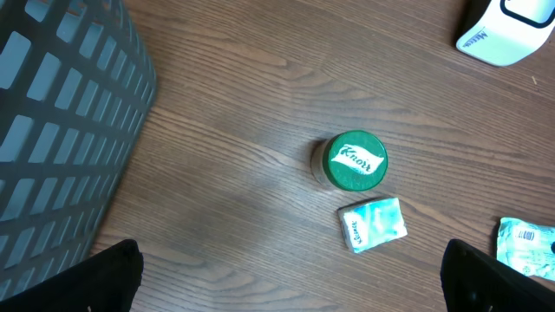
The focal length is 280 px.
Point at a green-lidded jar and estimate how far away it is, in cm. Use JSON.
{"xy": [349, 164], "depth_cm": 29.4}
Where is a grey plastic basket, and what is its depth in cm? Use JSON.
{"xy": [78, 74], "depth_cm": 17.9}
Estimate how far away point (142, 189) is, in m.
0.35
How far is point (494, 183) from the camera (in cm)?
40.0
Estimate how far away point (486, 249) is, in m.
0.39
